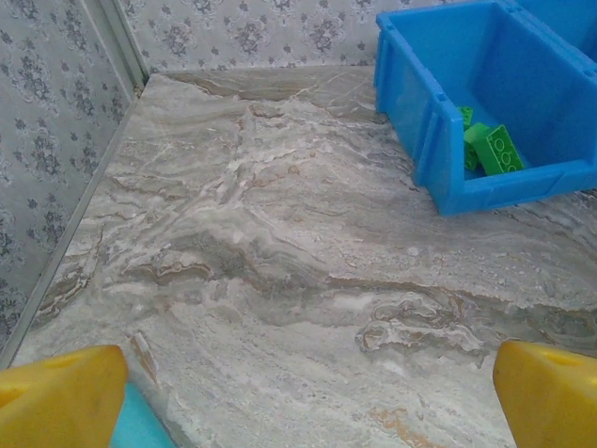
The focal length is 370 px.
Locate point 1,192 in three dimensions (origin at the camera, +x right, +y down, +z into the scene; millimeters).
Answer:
(-304, -32, 376)

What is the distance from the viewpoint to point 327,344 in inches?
12.22

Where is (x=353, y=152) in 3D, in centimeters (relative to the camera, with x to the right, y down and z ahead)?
(6.7, -8.6, 44.9)

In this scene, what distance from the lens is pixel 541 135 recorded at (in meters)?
0.40

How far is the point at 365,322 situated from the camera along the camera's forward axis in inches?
12.59

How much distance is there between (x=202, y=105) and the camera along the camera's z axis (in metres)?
0.53

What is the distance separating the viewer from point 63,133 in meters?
0.47

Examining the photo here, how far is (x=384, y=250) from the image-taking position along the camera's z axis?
14.28 inches

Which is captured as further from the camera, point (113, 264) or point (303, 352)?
point (113, 264)

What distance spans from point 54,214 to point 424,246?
0.43m

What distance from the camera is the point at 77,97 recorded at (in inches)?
19.43

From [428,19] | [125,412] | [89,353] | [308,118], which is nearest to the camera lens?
[89,353]

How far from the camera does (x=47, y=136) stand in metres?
0.44

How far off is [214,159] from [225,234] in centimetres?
11.8

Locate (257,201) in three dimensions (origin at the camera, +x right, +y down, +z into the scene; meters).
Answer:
(-0.046, -0.025, 0.411)

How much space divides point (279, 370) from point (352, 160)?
25.3 cm

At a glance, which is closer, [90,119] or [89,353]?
[89,353]

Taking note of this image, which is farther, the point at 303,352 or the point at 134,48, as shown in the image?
the point at 134,48

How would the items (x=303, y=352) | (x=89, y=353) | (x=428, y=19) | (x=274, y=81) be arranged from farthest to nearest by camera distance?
(x=274, y=81) > (x=428, y=19) > (x=303, y=352) > (x=89, y=353)

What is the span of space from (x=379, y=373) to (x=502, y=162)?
0.25m

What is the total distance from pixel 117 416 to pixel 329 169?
370 millimetres

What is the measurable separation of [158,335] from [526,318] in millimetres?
320

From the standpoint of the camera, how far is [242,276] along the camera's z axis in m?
0.35
